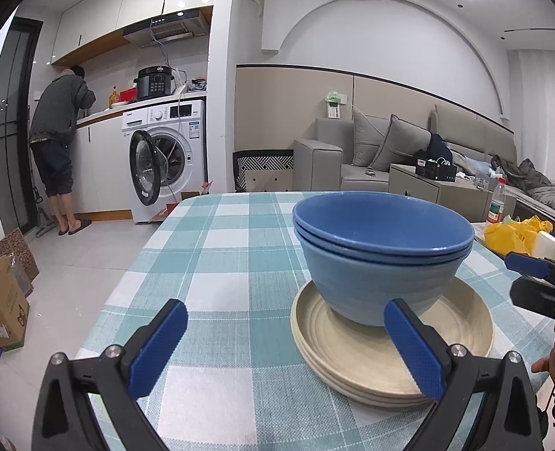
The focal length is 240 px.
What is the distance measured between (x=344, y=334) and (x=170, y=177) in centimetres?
157.3

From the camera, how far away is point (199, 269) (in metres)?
0.317

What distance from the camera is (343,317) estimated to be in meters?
0.212

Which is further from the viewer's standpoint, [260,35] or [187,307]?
[260,35]

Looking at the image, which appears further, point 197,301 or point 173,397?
point 197,301

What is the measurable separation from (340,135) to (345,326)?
1.905 metres

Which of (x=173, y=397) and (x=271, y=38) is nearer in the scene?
(x=173, y=397)

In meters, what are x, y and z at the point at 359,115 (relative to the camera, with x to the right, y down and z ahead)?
(0.648, -0.884, 1.652)

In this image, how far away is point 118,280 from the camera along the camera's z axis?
973 mm

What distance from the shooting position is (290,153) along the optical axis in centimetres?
199.9

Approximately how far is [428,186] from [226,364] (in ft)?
3.235

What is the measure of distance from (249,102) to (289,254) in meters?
1.846

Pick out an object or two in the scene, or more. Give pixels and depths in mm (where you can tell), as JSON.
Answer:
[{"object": "yellow bag", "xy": [516, 234]}, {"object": "blue bowls", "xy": [383, 256], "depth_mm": 129}, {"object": "checked tabletop", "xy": [218, 252], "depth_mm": 364}]

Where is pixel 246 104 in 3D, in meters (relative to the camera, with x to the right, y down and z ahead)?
(-0.277, -1.045, 1.823)

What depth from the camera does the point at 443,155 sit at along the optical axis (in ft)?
4.506

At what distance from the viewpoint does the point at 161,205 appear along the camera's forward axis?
1.506 metres

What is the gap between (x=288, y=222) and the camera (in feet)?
1.575

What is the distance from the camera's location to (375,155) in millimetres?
1687
